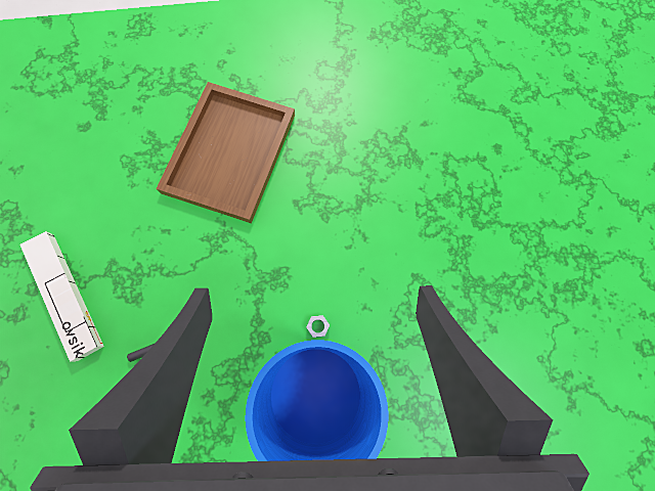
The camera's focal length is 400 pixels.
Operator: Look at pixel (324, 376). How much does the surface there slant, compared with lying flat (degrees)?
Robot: 0°
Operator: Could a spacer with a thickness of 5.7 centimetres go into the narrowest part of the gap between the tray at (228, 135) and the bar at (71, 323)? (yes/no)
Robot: Yes
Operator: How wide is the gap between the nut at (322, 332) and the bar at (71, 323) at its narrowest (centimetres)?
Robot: 19.1 centimetres
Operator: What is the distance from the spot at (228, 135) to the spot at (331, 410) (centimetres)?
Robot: 30.0 centimetres
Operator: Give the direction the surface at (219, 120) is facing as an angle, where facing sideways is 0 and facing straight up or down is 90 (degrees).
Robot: 90°
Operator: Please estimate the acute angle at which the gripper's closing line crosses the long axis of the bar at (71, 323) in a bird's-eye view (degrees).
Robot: 60°
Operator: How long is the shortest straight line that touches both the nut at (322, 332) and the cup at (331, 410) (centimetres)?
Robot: 0.7 centimetres
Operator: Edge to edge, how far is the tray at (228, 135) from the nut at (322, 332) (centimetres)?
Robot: 11.4 centimetres
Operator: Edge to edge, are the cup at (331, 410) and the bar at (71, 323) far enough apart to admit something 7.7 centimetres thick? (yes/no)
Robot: Yes
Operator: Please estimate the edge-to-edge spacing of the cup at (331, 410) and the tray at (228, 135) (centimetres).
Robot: 13.4 centimetres
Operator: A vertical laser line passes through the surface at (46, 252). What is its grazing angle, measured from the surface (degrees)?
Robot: 90°
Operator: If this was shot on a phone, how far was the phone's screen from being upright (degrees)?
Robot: 75°
